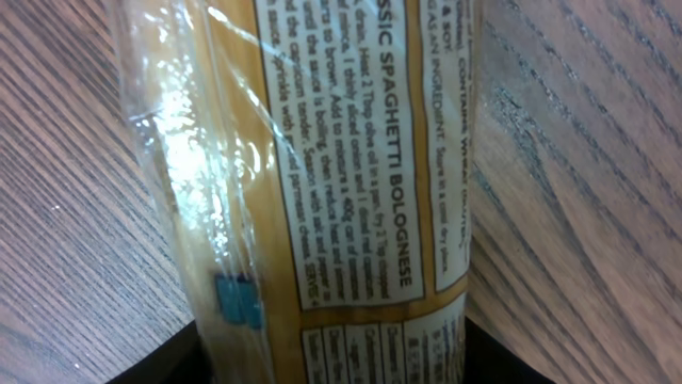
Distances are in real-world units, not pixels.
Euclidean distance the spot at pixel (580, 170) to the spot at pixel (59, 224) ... 6 inches
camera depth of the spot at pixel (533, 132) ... 3 inches
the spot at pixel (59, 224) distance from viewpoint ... 4 inches
